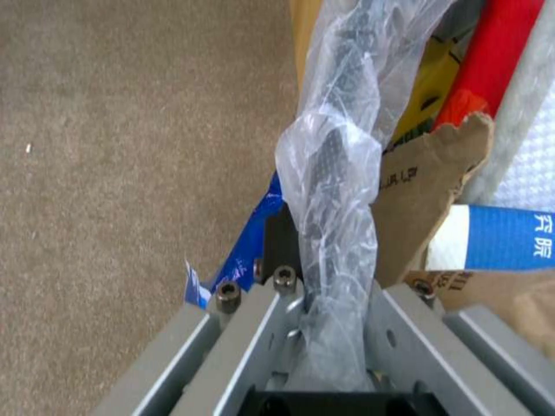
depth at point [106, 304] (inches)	15.5
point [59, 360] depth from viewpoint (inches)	14.5
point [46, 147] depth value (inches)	17.9
